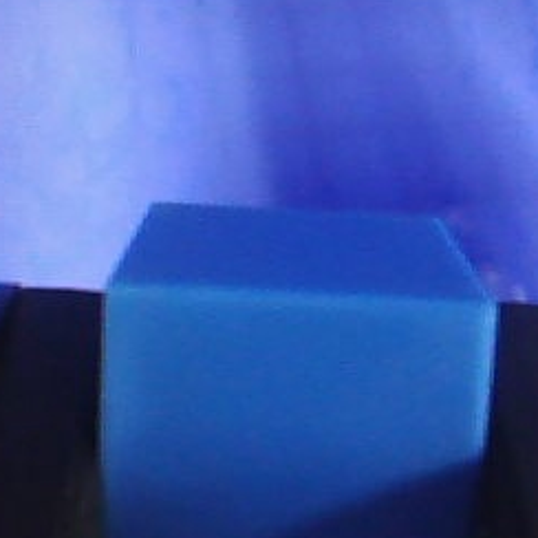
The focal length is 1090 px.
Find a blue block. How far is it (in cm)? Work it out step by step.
Position in the image: (298, 358)
Endpoints: (101, 422), (484, 440)
Size in the image = √((484 - 101)² + (440 - 422)²) = 383 px
True size ≈ 3.3 cm
Distance = focal length · true size / size in the image = 1090 · 3.3 / 383 = 9.4 cm
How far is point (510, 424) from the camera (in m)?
0.10
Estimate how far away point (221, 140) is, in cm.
38.5
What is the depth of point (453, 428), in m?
0.10
